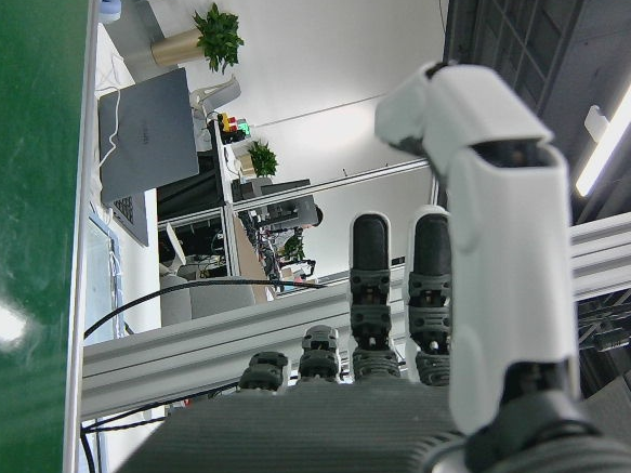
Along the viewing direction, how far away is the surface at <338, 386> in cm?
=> 9.7cm
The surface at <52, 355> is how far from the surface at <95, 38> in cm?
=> 34.4cm
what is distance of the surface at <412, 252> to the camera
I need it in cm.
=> 20.5cm
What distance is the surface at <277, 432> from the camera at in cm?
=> 8.2cm
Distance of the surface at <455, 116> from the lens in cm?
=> 7.9cm
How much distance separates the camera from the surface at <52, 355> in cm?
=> 28.8cm
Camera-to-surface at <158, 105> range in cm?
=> 118.2cm
